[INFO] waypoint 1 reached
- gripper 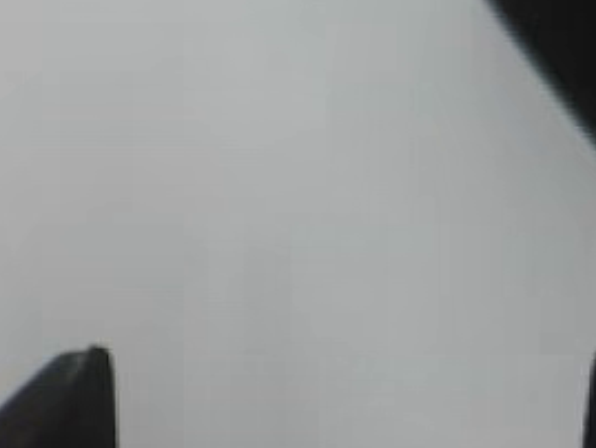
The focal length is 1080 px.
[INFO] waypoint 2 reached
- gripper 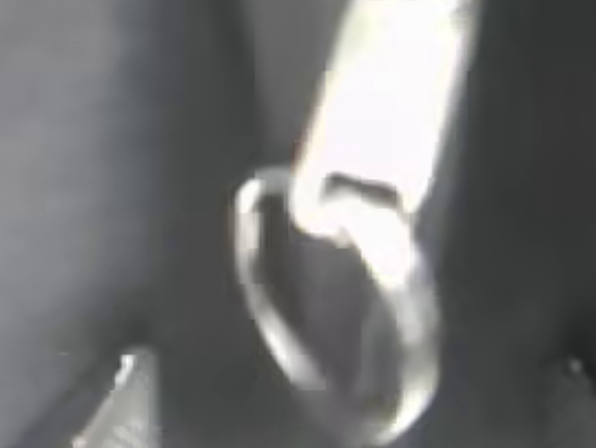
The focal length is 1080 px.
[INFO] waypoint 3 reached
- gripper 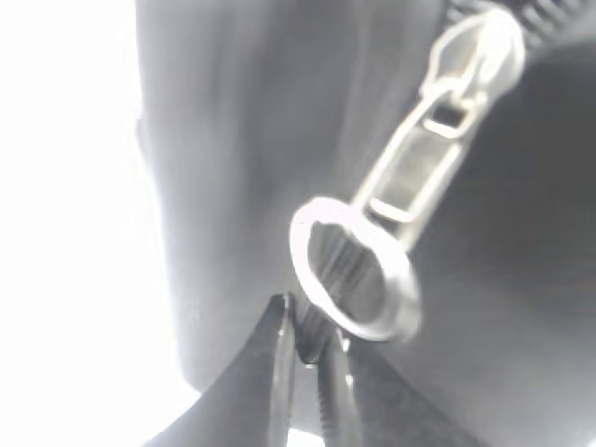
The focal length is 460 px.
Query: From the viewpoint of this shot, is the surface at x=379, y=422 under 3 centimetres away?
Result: No
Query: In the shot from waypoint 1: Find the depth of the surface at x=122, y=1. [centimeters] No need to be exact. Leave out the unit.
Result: 45
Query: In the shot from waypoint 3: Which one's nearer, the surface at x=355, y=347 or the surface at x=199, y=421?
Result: surface at x=199, y=421
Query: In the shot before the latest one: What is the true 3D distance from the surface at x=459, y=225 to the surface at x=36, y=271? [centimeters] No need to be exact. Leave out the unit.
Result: 5
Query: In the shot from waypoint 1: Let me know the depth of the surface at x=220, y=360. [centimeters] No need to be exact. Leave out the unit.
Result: 36
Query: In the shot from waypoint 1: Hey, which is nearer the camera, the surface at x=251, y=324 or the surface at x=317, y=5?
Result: surface at x=251, y=324
